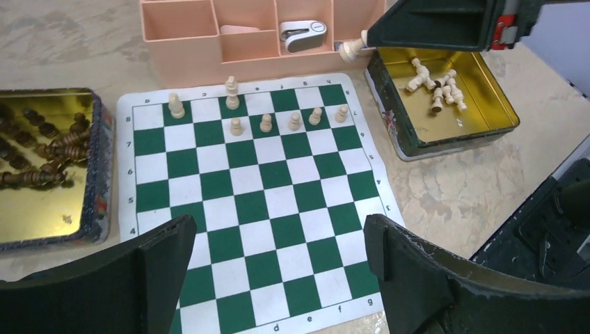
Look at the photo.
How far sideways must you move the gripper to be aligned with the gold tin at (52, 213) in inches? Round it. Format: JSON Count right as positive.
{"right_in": -10}
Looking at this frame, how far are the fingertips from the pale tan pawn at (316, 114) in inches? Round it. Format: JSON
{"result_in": 11}
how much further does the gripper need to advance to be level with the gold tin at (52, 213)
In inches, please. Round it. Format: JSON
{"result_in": 4}
